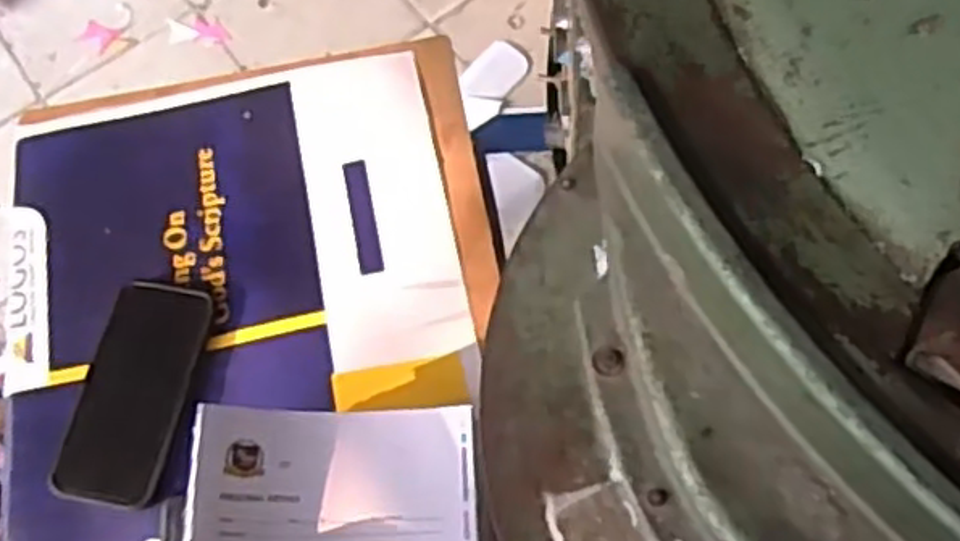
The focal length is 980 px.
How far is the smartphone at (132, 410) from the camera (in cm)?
77.8
